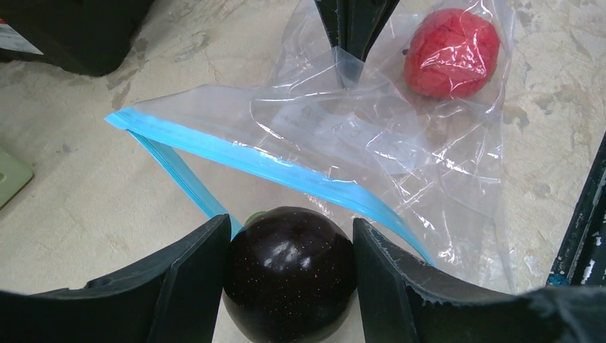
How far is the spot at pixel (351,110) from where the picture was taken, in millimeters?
263mm
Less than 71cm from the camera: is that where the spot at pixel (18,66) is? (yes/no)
yes
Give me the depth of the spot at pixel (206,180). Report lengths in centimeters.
24.8cm
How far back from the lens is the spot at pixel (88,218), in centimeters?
24.1cm
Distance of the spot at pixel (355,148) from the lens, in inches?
9.8in
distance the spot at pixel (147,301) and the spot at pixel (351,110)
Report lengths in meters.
0.223m
